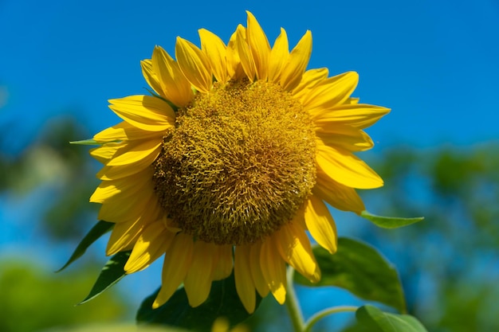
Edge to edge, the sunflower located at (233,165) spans 0.193 metres.
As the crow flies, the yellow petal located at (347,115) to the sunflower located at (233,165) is 0.083 metres.
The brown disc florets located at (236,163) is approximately 0.107 metres in width.
